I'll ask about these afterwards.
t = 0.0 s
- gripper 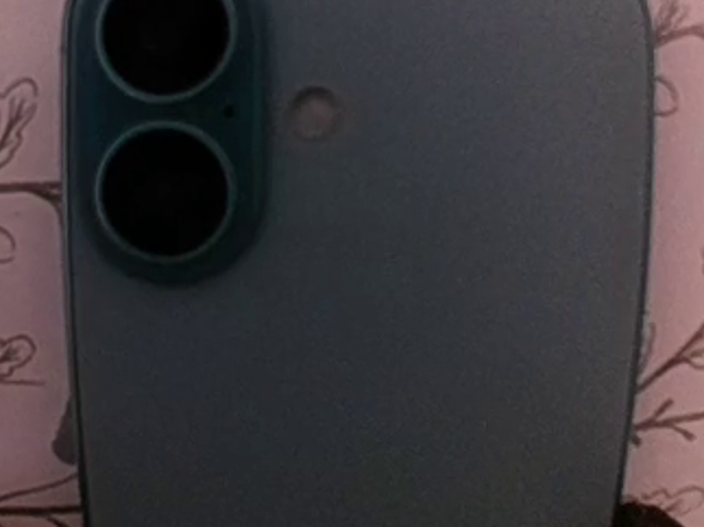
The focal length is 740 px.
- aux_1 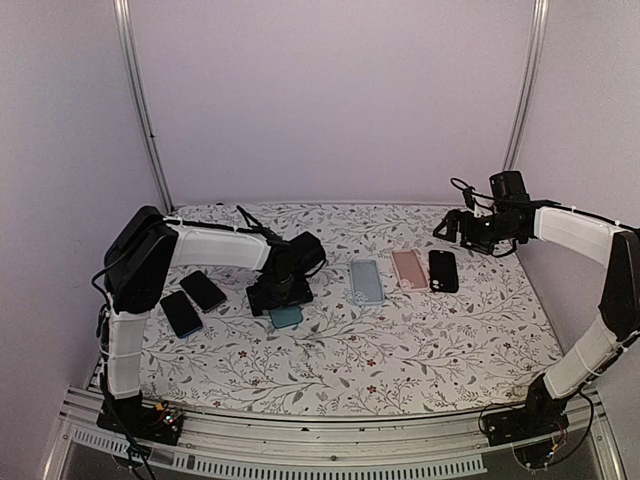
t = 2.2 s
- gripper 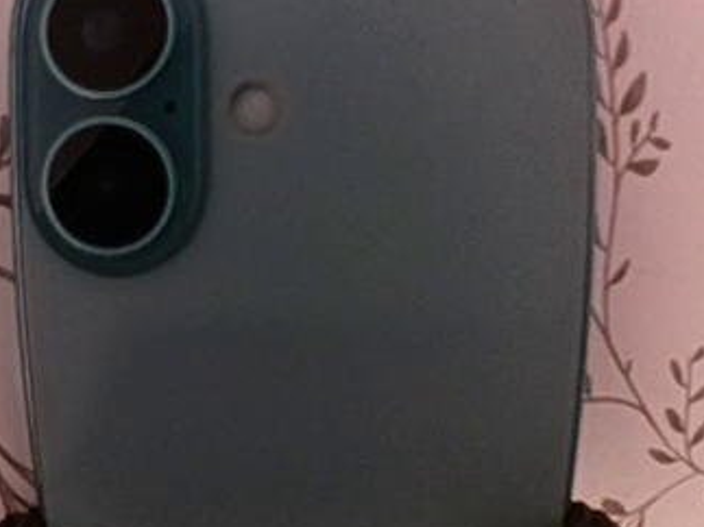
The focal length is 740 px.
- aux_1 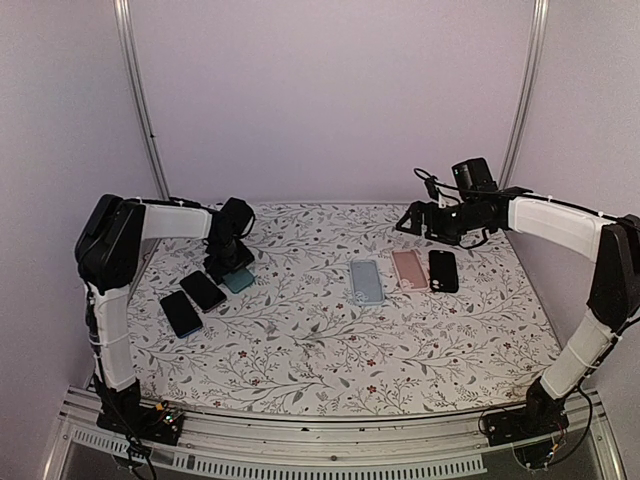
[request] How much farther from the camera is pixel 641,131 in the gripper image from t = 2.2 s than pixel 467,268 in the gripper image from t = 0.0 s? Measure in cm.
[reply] 2.0 cm
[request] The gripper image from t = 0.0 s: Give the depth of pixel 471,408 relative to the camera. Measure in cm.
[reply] Around 9.0 cm
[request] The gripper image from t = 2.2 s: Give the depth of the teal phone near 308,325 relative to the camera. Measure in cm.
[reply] Around 8.7 cm
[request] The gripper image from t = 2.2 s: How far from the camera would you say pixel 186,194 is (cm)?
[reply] Around 8.2 cm
